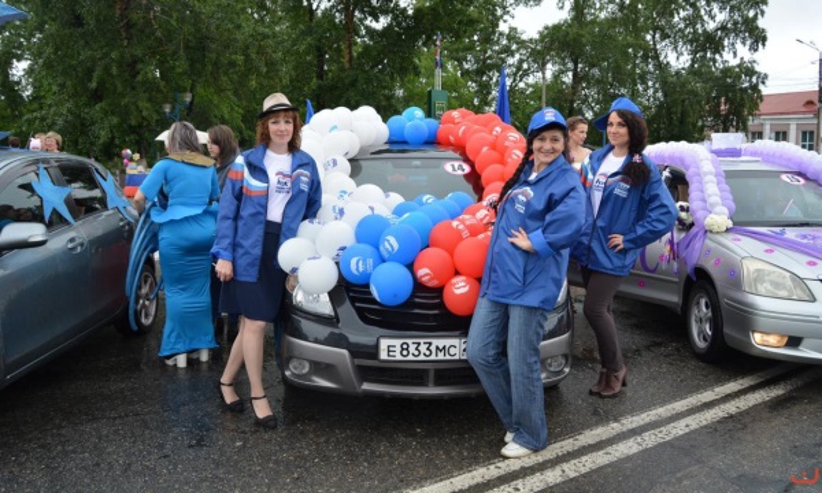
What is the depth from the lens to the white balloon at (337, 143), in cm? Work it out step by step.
Edges: (322, 143), (350, 143)
True span parallel to the image plane ~ 19.5 cm
Span in pixels = 350 - 322 = 28 px
Focal length ~ 680 px
Depth = focal length * true span / span in pixels = 680 * 19.5 / 28 = 473.6 cm
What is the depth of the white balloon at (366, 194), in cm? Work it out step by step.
Edges: (354, 190), (385, 199)
True span parallel to the image plane ~ 19.7 cm
Span in pixels = sqrt((385 - 354)**2 + (199 - 190)**2) = 32 px
Depth = focal length * true span / span in pixels = 680 * 19.7 / 32 = 418.6 cm
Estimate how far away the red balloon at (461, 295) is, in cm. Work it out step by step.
Edges: (460, 274), (460, 316)
True span parallel to the image plane ~ 20.9 cm
Span in pixels = 316 - 274 = 42 px
Depth = focal length * true span / span in pixels = 680 * 20.9 / 42 = 338.4 cm
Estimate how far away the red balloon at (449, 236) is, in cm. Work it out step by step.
Edges: (429, 247), (458, 219)
True span parallel to the image plane ~ 20.5 cm
Span in pixels = sqrt((458 - 429)**2 + (247 - 219)**2) = 40 px
Depth = focal length * true span / span in pixels = 680 * 20.5 / 40 = 348.5 cm
